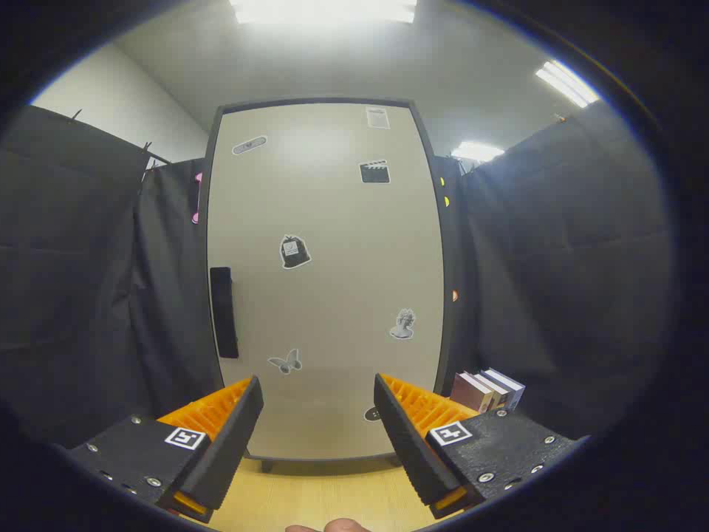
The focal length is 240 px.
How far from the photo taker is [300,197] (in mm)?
332

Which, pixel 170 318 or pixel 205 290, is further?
pixel 170 318

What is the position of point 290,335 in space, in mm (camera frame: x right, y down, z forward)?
(-87, 111, 316)

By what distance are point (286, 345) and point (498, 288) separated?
96.8 cm

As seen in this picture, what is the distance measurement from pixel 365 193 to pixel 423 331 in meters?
0.250

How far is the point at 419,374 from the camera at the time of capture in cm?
34.1

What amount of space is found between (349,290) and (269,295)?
112mm

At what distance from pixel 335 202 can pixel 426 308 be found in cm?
22.3

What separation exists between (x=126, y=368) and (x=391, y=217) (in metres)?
1.276

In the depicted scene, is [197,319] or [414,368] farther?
[197,319]

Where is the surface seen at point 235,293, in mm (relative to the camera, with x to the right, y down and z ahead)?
(-165, 44, 308)

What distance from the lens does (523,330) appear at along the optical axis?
0.823m

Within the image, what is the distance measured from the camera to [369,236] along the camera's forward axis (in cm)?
34.3

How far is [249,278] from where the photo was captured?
0.312 meters

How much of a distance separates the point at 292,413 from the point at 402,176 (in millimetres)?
466

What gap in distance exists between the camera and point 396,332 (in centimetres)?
34.0

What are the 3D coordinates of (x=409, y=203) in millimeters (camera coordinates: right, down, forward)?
(87, -110, 356)

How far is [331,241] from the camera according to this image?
1.095 ft

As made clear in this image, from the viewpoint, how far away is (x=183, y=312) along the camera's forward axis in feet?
2.863

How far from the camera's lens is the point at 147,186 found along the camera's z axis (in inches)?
36.80

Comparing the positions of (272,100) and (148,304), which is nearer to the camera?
(272,100)
